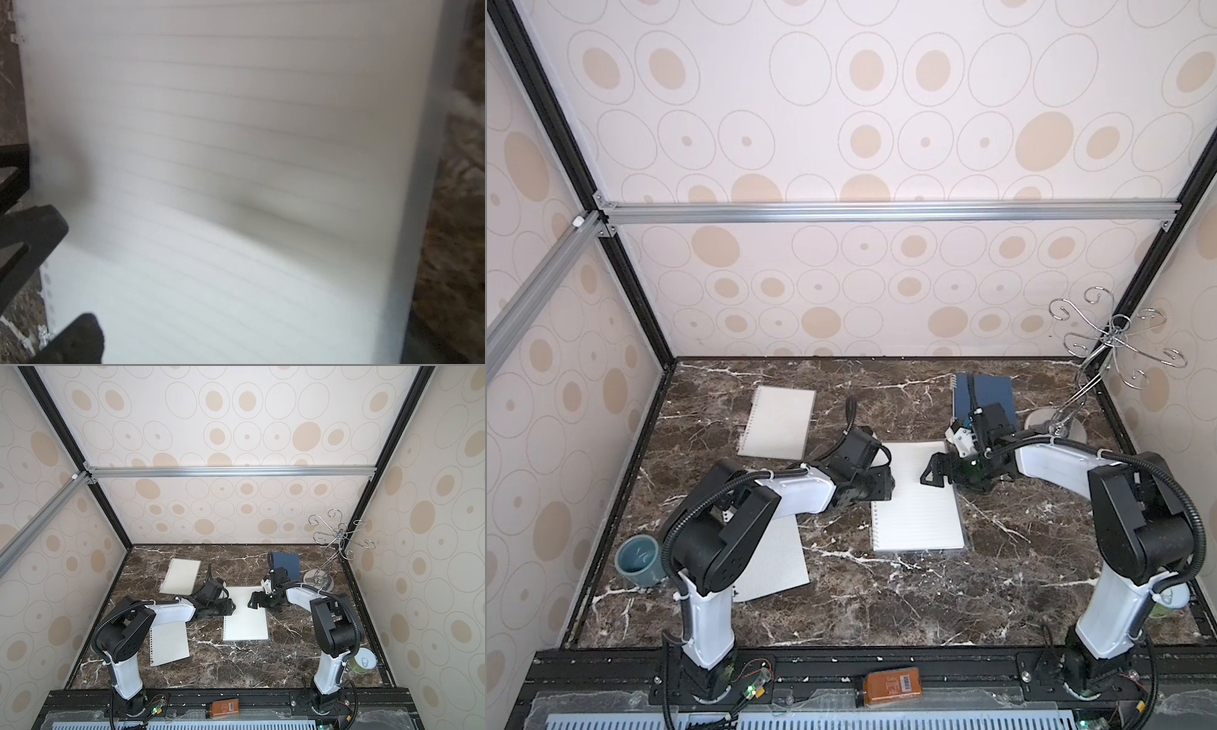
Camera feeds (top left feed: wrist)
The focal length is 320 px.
Using the gripper's own axes, the move from the fingertips to the sheet at <233, 89> is 0.00 m left, 0.06 m up and 0.04 m forward.
